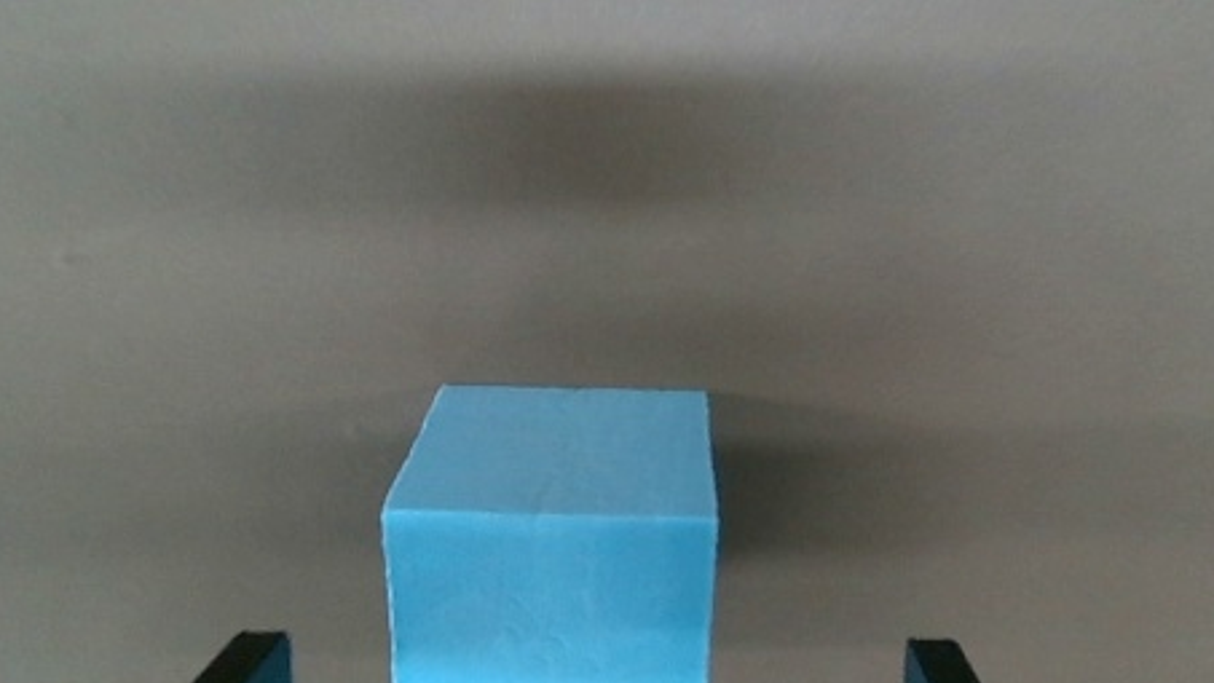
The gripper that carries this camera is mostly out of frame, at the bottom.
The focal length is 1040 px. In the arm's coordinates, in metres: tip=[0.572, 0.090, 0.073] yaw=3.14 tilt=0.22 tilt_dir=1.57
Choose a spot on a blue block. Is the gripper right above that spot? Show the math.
Blue block: at (548, 520)
Spot straight below the gripper: (611, 558)
Offset right in the image ≈ -0.011 m
Offset up in the image ≈ 0.008 m
Image right, in the arm's axes = (cos(yaw), sin(yaw)) = (cos(3.14), sin(3.14)) = (-1.000, 0.002)
Image up, in the arm's axes = (-sin(yaw), cos(yaw)) = (-0.002, -1.000)
Move = offset right * image right + offset up * image up = -0.011 * (-1.000, 0.002) + 0.008 * (-0.002, -1.000) = (0.011, -0.008) m
Target = tip + move = (0.572, 0.090) + (0.011, -0.008) = (0.583, 0.082) m
Distance to move = sqrt(0.011^2 + (-0.008)^2) = 0.014 m
Lined up (within 0.02 m)? 0.014 < 0.02, so yes
